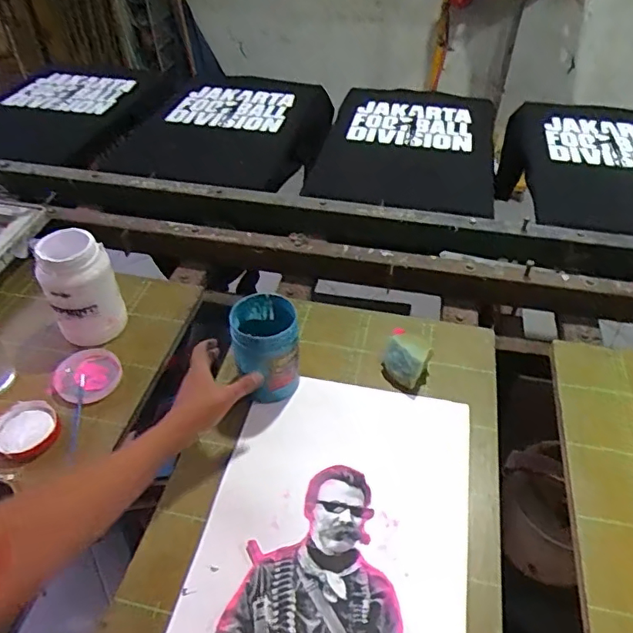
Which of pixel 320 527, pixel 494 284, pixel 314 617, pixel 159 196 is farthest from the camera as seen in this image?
pixel 159 196

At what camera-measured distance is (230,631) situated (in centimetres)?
53.8

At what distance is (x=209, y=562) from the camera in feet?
1.93

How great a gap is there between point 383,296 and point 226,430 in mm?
386

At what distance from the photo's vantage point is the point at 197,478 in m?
0.66

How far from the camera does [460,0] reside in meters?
2.28

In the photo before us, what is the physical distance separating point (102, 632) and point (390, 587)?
296 millimetres

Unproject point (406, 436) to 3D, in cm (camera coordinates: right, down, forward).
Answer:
(12.0, 15.9, 70.8)

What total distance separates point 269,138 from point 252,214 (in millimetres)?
395

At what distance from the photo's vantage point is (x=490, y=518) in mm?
634

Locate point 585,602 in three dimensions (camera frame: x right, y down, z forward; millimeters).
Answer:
(284, 302, 566)

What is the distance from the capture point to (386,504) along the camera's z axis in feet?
2.10

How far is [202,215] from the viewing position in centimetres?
107.1

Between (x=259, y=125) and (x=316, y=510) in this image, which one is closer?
(x=316, y=510)

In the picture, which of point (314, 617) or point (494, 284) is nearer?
point (314, 617)

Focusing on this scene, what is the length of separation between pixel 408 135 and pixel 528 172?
300 mm

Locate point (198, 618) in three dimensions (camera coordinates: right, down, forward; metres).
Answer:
(-0.121, 0.309, 0.547)

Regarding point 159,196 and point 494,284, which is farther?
point 159,196

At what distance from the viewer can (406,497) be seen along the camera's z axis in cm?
64.7

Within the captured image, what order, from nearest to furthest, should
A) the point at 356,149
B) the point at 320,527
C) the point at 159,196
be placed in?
the point at 320,527
the point at 159,196
the point at 356,149

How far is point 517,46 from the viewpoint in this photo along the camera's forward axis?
98.62 inches

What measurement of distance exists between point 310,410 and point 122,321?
32.3cm

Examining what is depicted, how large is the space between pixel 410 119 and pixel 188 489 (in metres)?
1.10
